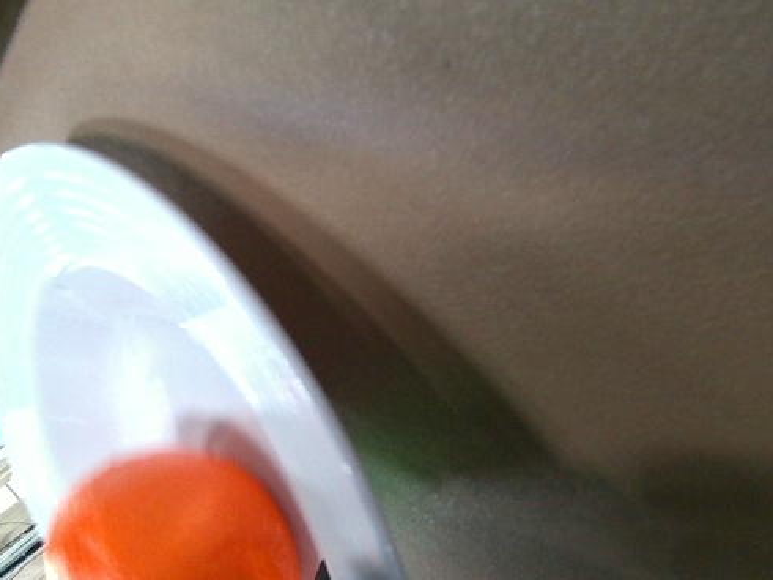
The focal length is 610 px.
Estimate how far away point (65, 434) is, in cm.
24.2
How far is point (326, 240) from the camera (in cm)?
10.8
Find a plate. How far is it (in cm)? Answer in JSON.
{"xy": [125, 341], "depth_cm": 19.9}
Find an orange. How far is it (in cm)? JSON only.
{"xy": [170, 547], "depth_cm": 15.7}
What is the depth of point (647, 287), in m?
0.07
